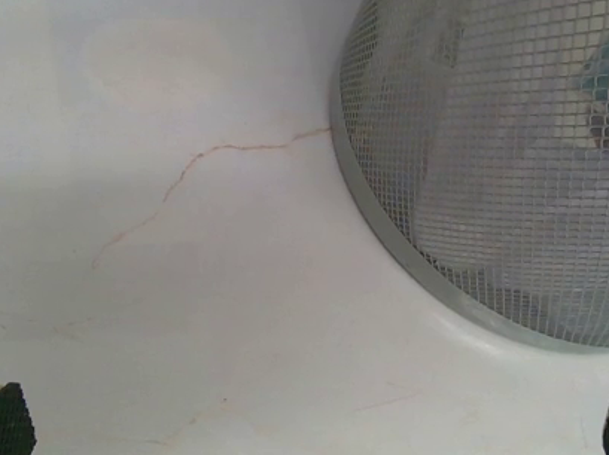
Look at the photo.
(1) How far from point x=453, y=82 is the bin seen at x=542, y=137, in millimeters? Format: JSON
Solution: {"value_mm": 35}
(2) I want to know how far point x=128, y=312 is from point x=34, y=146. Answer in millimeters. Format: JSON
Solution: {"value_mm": 77}
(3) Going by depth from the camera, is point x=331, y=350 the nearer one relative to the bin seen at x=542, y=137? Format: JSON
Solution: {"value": false}
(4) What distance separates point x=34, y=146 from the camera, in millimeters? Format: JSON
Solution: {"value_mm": 226}
